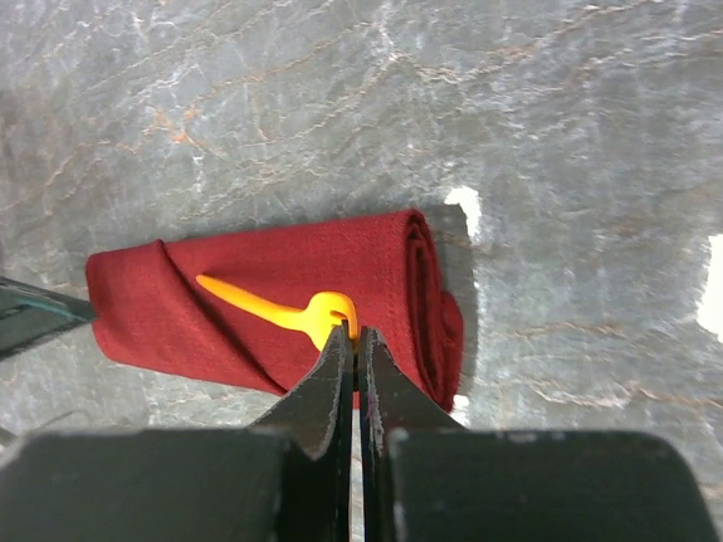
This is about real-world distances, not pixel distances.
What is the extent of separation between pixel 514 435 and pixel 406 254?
16.9 cm

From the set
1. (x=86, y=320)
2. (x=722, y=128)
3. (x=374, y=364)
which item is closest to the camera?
(x=374, y=364)

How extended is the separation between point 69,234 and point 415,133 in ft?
1.036

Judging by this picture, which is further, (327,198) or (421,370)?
(327,198)

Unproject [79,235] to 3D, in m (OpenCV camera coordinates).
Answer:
(-0.226, -0.028, 0.392)

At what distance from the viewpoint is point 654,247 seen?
0.187m

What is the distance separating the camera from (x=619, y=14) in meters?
0.180

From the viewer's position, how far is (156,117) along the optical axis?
32.2 centimetres

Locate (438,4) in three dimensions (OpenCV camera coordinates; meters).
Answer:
(0.034, -0.117, 0.215)

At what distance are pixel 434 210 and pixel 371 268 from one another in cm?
4.7

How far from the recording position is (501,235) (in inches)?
8.55

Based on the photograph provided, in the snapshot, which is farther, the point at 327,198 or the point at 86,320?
the point at 86,320

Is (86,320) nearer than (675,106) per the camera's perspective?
No

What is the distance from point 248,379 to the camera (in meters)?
0.269

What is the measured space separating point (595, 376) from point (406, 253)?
0.314 ft

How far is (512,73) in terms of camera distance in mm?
204

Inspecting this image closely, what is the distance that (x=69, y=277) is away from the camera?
0.411 metres

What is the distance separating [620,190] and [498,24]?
0.278 ft

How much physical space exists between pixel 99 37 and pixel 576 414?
0.378m

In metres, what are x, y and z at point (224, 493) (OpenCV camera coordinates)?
(-0.009, 0.014, 0.032)

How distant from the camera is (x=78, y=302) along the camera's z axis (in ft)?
1.009

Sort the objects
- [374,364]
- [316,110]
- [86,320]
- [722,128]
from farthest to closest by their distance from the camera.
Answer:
[86,320], [316,110], [722,128], [374,364]

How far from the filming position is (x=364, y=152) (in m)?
0.246
